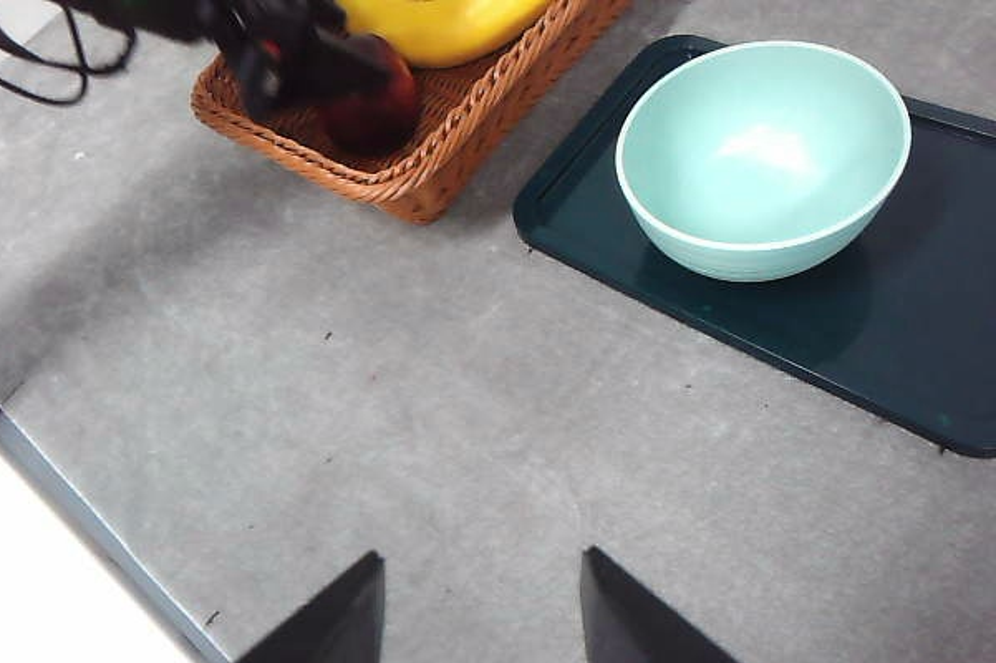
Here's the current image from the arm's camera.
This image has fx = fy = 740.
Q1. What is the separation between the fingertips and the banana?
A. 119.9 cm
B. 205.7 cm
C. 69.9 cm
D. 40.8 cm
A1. D

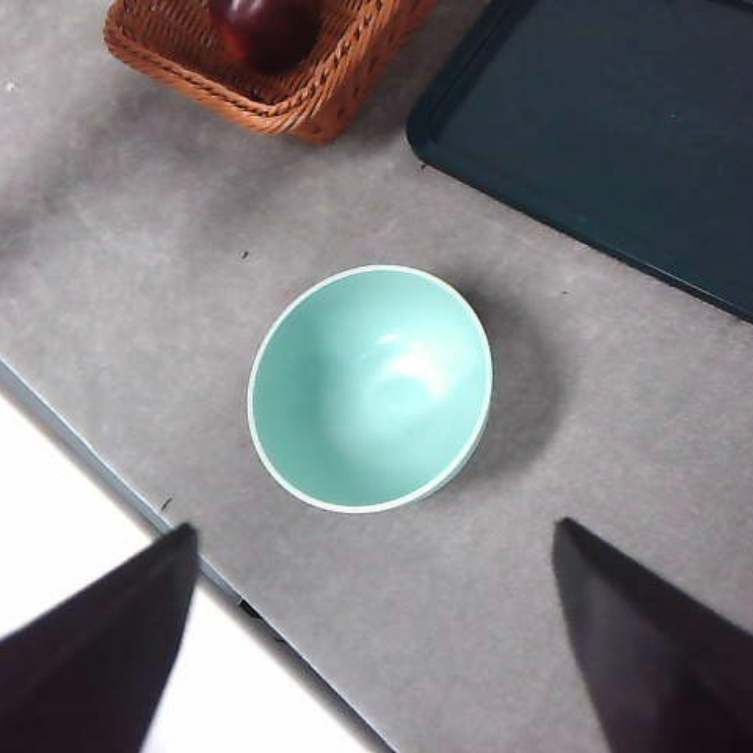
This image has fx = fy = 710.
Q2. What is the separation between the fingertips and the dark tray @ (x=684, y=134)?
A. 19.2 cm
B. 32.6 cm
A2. B

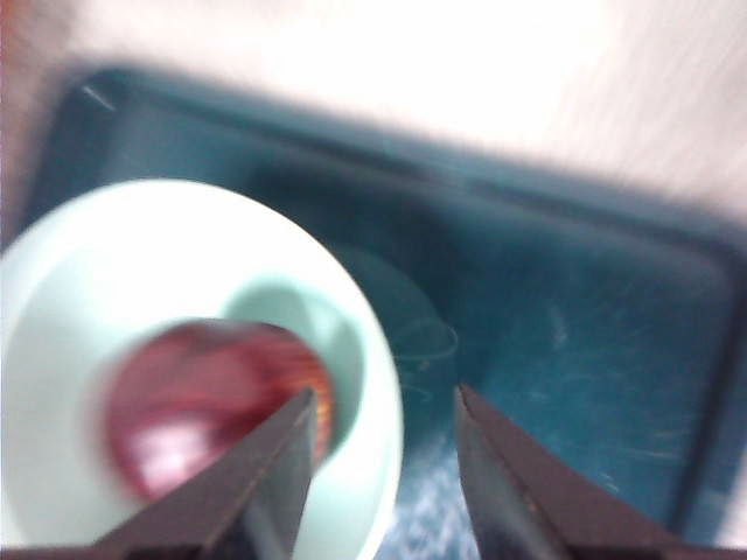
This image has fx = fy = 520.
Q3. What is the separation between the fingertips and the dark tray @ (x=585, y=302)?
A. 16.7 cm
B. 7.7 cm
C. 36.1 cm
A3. B

